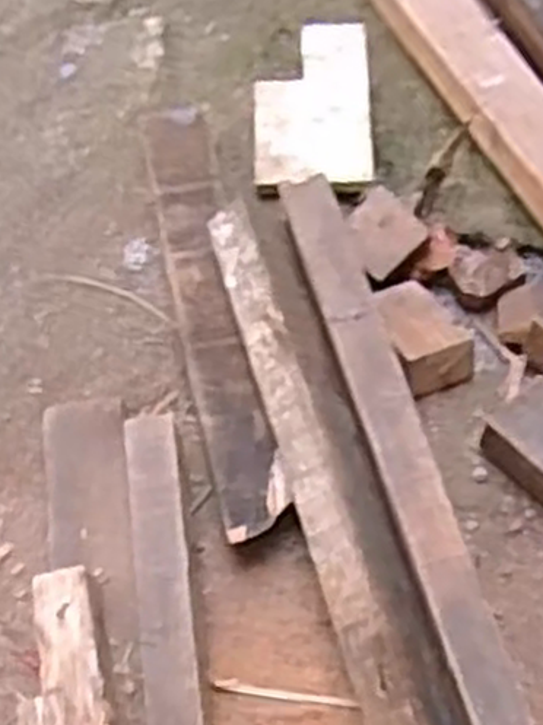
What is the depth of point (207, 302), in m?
0.854
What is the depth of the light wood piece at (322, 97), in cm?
97.3
